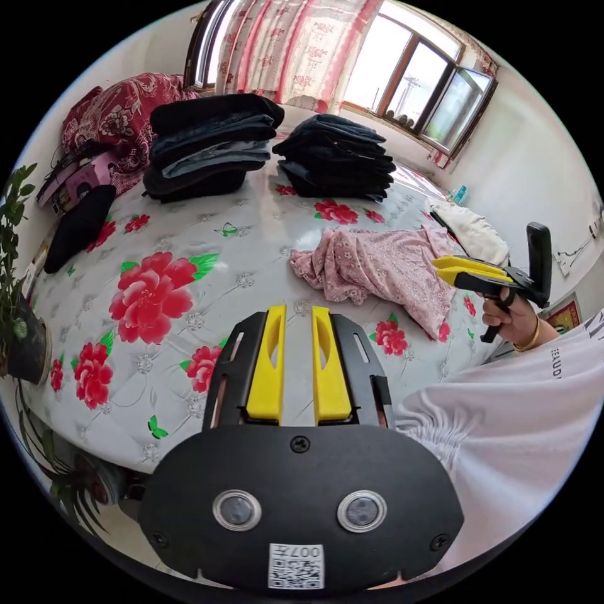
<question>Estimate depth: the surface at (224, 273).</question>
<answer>I'd say 0.328 metres.</answer>
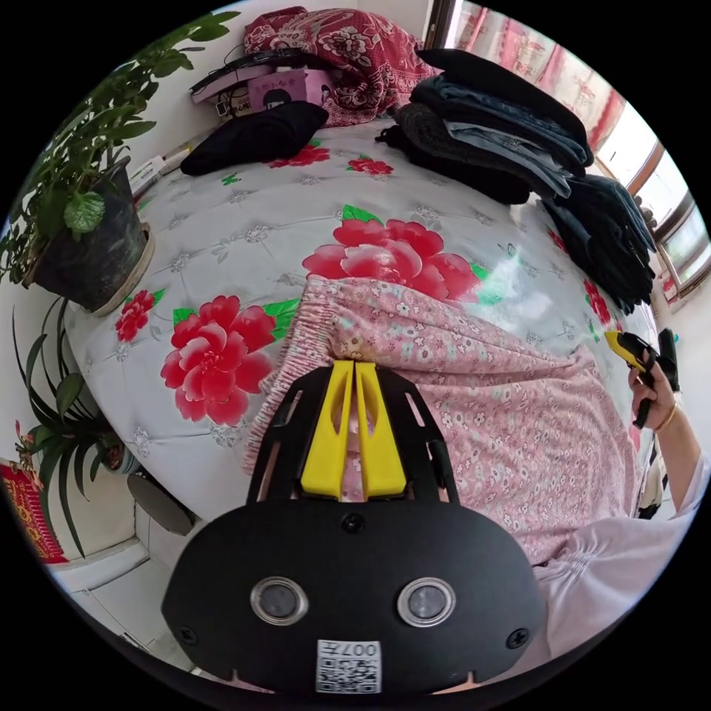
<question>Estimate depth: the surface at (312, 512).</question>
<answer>I'd say 0.048 metres.</answer>
